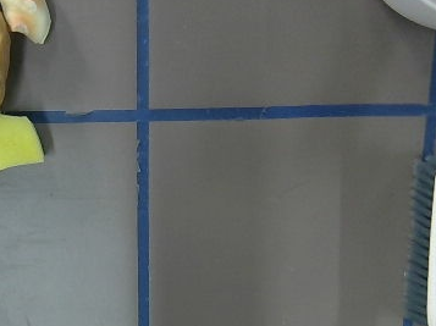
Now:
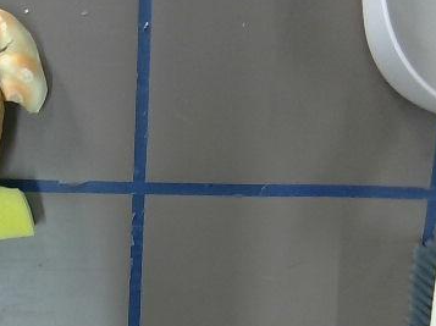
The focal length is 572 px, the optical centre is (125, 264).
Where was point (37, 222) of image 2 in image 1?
[46, 153]
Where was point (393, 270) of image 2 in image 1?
[394, 187]
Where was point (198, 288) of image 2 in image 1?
[204, 212]
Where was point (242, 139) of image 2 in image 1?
[241, 62]
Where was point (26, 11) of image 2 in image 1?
out of view
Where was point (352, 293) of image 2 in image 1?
[354, 212]
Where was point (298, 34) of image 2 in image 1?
out of view
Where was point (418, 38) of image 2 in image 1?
out of view
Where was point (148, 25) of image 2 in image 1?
out of view
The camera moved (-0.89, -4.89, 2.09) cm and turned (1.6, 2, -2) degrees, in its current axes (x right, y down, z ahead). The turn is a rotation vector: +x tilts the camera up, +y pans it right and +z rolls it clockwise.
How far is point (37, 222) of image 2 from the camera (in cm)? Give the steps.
Same point in image 1: (46, 153)
Lens distortion: small
Without the rotation = (46, 153) rotated by (-1.6, -2, 2) degrees = (30, 166)
Disparity in y = 166 - 222 = -56 px
Pixels from centre = 166 - 264 = -98 px
Depth = (focal length * move down - pixels from centre * move ahead) / disparity = (572 * (-4.89) - (-98) * 2.09) / (-56) = (-2797.08 - (-204.82)) / (-56) = -2592.26 / (-56) = 46.3 cm
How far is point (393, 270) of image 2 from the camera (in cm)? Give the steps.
Same point in image 1: (394, 187)
Lens distortion: small
Without the rotation = (394, 187) rotated by (-1.6, -2, 2) degrees = (371, 213)
Disparity in y = 213 - 270 = -57 px
Pixels from centre = 213 - 264 = -51 px
Depth = (focal length * move down - pixels from centre * move ahead) / disparity = (572 * (-4.89) - (-51) * 2.09) / (-57) = (-2797.08 - (-106.59)) / (-57) = -2690.49 / (-57) = 47.2 cm
